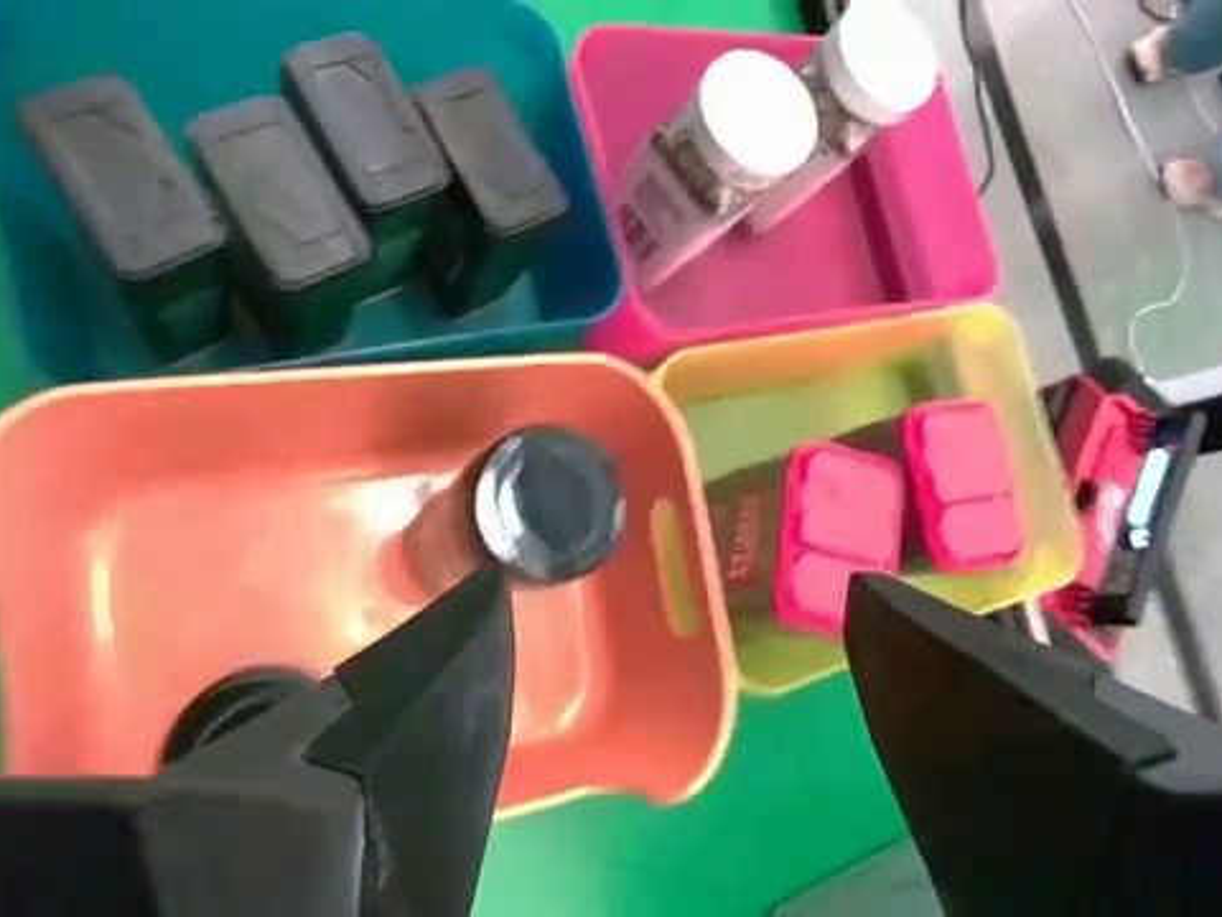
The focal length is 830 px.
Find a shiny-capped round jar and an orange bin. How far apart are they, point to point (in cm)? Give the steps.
Shiny-capped round jar: at (551, 500), depth ≈ 22.7 cm
Orange bin: at (100, 551), depth ≈ 27.4 cm
Offset in the image plane ≈ 15.6 cm
Depth offset = 27.4 - 22.7 = 4.7 cm
Straight-line distance = √(offset in the image plane² + depth offset²) = √(15.6² + 4.7²) = 16.3 cm
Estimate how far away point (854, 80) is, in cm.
30.5
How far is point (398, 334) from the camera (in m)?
0.327
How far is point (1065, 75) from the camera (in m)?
2.033
